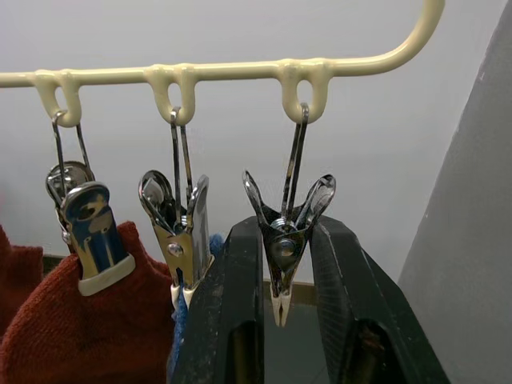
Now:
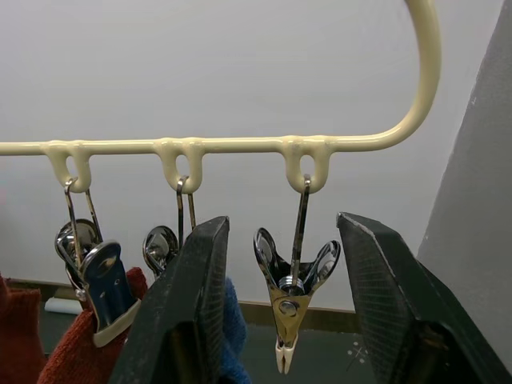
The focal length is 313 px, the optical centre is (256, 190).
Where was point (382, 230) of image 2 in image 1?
on the gripper
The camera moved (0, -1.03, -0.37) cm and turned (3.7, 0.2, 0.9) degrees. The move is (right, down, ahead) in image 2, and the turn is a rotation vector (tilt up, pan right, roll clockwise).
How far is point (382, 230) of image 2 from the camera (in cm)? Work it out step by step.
Same point in image 1: it moves with the camera, so can't triangulate
Depth by eye ≈ 8.0 cm
